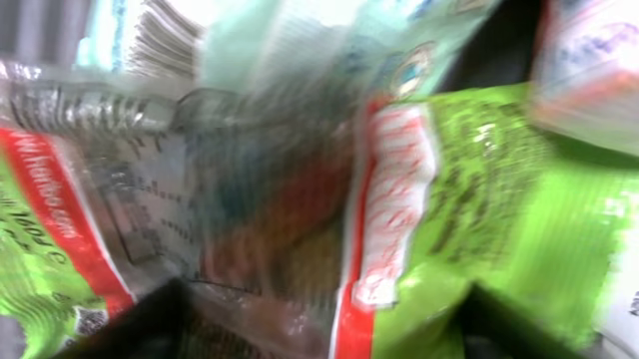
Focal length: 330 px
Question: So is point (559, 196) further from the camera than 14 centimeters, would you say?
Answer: no

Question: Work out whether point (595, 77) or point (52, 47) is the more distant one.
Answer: point (52, 47)

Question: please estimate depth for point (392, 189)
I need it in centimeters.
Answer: approximately 6.9 centimeters

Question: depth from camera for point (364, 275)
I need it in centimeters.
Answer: approximately 7.1 centimeters

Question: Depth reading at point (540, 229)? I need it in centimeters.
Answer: approximately 8.0 centimeters

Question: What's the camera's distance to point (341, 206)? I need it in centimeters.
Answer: approximately 7.2 centimeters

